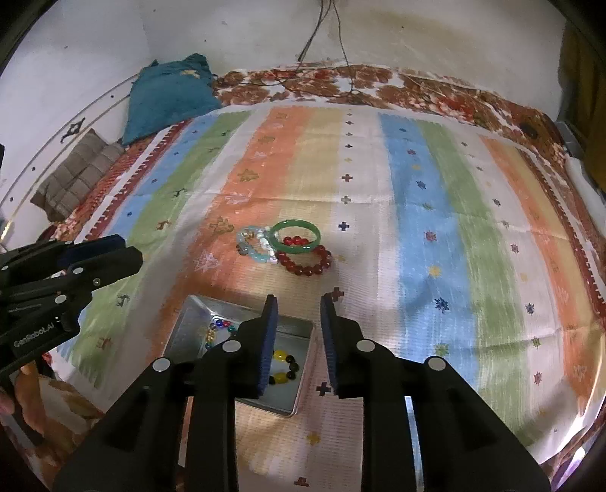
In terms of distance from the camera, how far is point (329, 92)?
25.99 inches

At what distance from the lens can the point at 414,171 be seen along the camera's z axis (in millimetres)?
405

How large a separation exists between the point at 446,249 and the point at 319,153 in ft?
1.022

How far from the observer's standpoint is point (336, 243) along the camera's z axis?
0.325m

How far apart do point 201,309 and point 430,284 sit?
0.288m

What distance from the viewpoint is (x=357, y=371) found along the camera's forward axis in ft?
0.237

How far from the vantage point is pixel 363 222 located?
342 mm

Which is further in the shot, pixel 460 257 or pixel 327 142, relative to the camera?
pixel 327 142

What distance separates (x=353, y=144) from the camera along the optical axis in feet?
1.537

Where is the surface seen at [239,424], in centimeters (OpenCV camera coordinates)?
(-6.8, 19.2, 19.3)

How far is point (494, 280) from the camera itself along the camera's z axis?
263mm

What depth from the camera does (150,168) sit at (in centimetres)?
51.3

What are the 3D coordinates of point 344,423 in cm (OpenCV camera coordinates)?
(4.3, 17.7, 18.3)

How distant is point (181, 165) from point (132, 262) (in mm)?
470

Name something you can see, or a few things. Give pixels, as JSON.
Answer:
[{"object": "folded grey blanket", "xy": [76, 174]}, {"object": "green bangle", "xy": [299, 249]}]

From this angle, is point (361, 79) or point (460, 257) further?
point (361, 79)

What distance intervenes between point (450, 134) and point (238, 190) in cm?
58.2

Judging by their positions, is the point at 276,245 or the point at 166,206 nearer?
the point at 276,245
